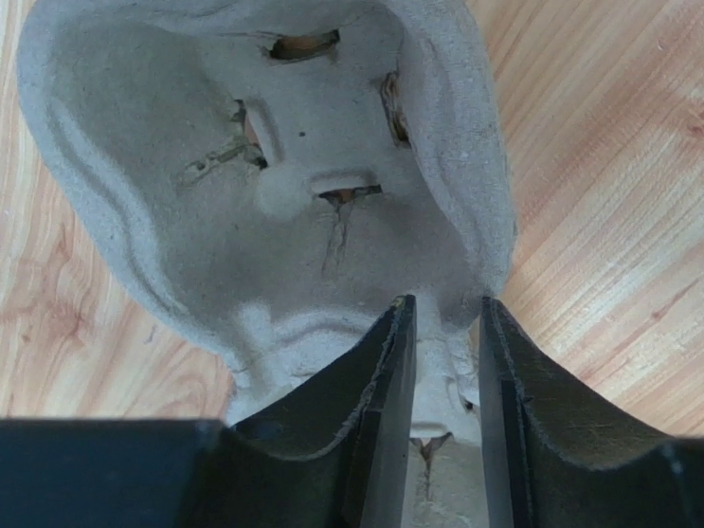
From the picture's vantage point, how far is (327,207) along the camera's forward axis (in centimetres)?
19.2

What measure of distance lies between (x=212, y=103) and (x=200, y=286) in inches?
2.00

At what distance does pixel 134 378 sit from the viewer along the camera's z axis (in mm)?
287

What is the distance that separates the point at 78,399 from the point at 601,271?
0.789ft

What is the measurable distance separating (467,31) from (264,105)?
0.080m

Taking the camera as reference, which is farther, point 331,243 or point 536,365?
point 331,243

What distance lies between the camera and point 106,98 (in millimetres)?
150

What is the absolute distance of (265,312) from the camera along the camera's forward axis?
0.175 m

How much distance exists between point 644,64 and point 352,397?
0.125m

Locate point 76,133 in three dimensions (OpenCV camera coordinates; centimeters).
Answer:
(-6.0, -2.9, 14.6)

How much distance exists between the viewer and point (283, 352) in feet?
0.575

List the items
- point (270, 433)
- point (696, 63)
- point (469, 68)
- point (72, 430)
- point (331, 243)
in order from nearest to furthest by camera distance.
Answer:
point (72, 430), point (270, 433), point (469, 68), point (696, 63), point (331, 243)

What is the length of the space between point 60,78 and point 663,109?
5.88 inches

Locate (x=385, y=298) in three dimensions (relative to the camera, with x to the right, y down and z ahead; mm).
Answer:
(9, 9, 167)

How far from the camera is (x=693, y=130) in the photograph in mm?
160

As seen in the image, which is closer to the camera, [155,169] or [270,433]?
[270,433]

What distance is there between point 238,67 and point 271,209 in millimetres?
42

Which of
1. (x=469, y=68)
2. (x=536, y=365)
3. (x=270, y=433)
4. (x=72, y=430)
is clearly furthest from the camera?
(x=469, y=68)

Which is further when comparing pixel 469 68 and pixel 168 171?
pixel 168 171

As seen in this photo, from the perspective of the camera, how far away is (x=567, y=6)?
0.152 m

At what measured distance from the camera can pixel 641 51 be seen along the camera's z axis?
15.3 centimetres

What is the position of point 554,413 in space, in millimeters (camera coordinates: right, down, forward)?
(27, 20, 80)

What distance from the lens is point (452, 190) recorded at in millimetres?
135
